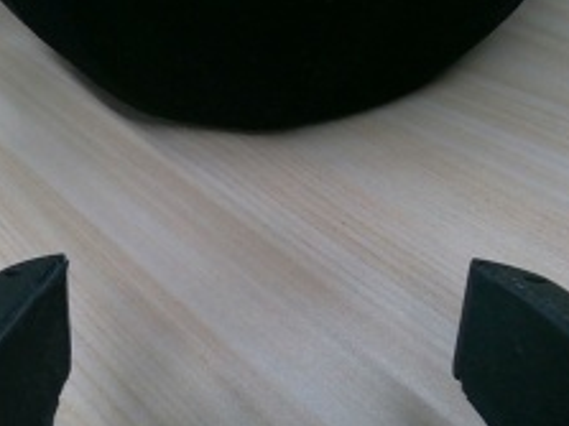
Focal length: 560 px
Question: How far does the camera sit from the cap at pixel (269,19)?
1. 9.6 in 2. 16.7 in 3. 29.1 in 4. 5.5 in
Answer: 4.

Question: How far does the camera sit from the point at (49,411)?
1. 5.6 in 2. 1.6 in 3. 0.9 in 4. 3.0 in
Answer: 4.

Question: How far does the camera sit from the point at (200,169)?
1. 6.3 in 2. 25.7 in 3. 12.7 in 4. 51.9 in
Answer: 1.

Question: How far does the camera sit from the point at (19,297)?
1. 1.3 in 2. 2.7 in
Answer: 2.

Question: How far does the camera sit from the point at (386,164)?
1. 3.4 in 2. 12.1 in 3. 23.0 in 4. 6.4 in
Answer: 4.

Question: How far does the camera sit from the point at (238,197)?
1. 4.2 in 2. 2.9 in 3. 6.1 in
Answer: 3.

